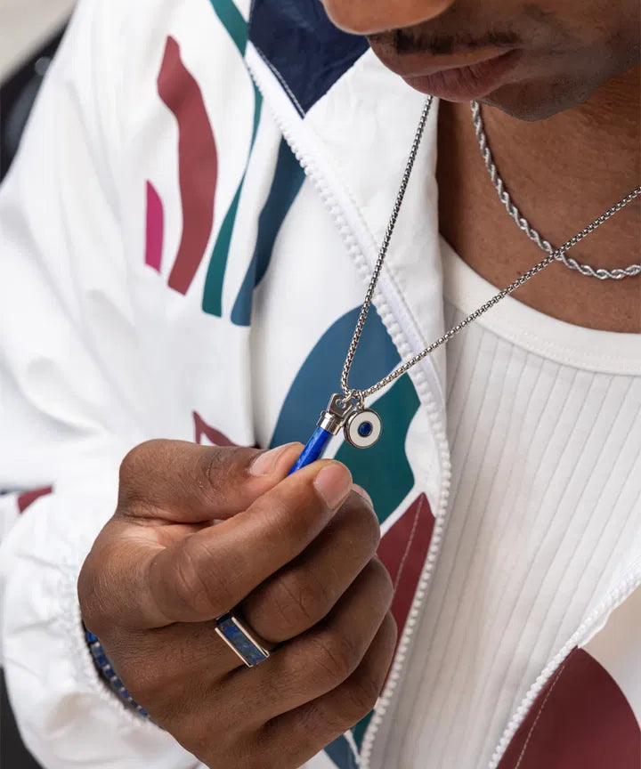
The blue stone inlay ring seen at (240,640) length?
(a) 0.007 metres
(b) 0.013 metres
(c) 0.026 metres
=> (c) 0.026 metres
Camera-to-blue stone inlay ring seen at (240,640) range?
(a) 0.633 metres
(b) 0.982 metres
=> (a) 0.633 metres
